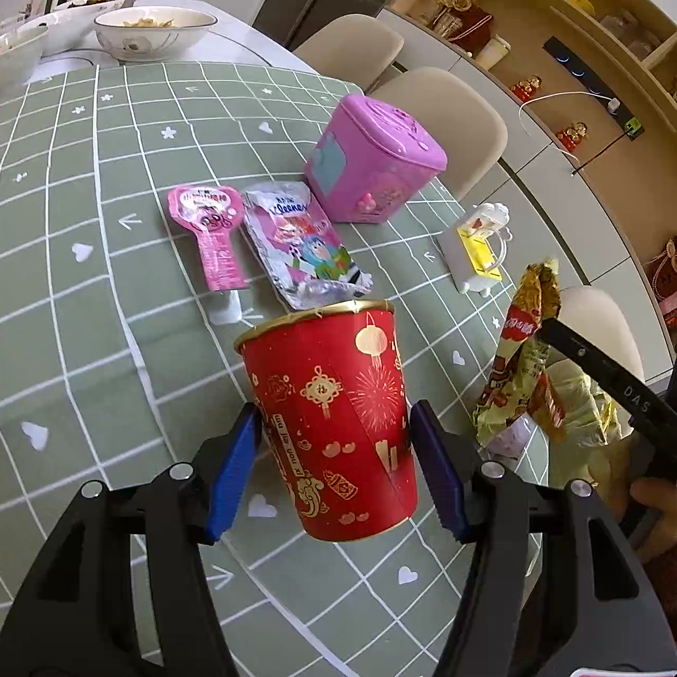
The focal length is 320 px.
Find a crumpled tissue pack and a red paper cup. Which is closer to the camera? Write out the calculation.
Crumpled tissue pack: pixel (300, 240), depth ≈ 21.0 cm
Red paper cup: pixel (331, 411), depth ≈ 9.8 cm
Depths: 9.8 < 21.0
Closer to the camera: red paper cup
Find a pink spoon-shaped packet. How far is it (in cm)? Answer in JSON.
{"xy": [210, 229], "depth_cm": 17.6}
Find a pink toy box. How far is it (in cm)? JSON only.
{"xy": [374, 161], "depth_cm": 19.4}
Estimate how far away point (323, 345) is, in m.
0.098
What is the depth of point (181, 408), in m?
0.145
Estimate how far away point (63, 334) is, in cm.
12.3
